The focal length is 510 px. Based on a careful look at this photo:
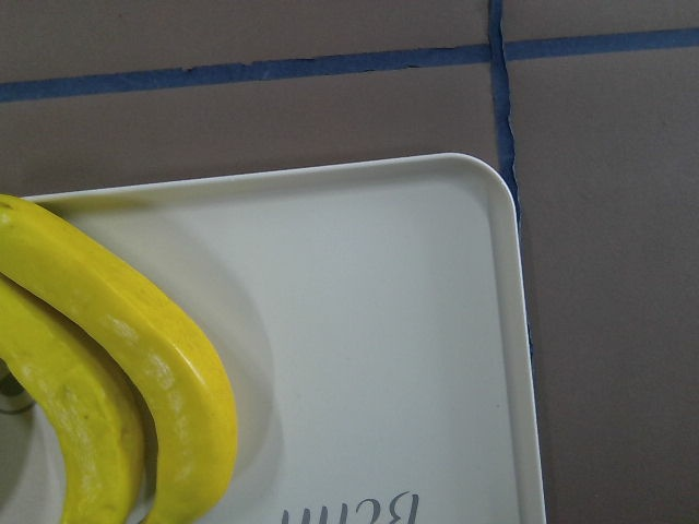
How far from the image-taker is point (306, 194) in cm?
27.2

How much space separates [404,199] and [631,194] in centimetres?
12.9

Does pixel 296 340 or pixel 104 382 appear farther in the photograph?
pixel 296 340

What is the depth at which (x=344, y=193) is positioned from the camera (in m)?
0.273

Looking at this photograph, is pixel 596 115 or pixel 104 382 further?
pixel 596 115

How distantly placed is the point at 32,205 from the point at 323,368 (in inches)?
6.47

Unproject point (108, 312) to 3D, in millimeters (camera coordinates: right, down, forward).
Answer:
(-110, 22, 231)

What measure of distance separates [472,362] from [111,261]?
0.194 metres

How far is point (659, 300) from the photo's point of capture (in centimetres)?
28.8

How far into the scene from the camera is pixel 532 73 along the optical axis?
0.910ft

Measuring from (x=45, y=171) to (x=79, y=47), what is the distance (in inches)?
2.64

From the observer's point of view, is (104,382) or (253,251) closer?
(104,382)

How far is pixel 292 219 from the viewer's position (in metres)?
0.272

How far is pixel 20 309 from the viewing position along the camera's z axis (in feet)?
0.763

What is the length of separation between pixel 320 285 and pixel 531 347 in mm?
122

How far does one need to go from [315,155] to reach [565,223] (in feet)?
0.469

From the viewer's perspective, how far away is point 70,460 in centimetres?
24.1

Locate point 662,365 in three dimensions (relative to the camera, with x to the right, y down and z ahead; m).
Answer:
(0.179, 0.057, 0.290)

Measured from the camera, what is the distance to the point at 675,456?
0.292 metres

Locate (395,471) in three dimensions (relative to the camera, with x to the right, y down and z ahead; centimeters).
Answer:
(2.5, 11.4, 28.1)

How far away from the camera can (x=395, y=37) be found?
27.2 centimetres
